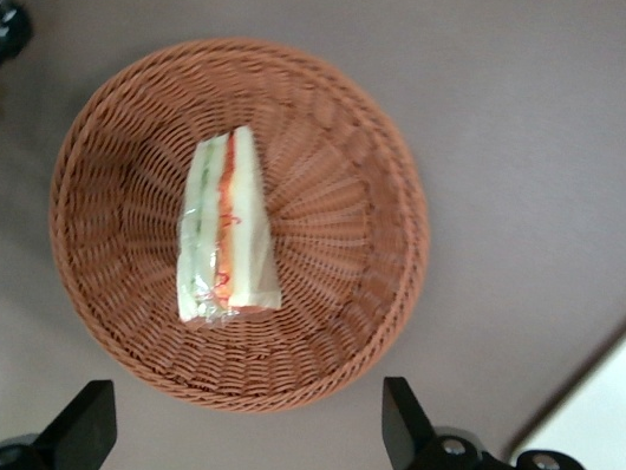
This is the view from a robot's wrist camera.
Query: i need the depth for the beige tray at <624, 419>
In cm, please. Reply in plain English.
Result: Relative to the camera, the beige tray at <624, 419> sits at a depth of 41.0 centimetres.
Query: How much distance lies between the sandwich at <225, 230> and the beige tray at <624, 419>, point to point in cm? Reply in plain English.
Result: As the crow flies, the sandwich at <225, 230> to the beige tray at <624, 419> is 39.2 centimetres.
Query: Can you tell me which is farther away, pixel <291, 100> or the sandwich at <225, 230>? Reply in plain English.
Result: Seen from the camera, of pixel <291, 100> and the sandwich at <225, 230> the further one is pixel <291, 100>.
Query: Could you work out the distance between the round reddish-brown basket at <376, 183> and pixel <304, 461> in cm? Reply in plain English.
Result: As the crow flies, the round reddish-brown basket at <376, 183> to pixel <304, 461> is 28.9 centimetres.
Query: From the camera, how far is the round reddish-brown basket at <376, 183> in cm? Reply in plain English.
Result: Seen from the camera, the round reddish-brown basket at <376, 183> lies at a depth of 35.9 centimetres.
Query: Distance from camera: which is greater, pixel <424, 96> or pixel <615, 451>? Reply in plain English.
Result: As for pixel <424, 96> and pixel <615, 451>, the farther away is pixel <615, 451>.
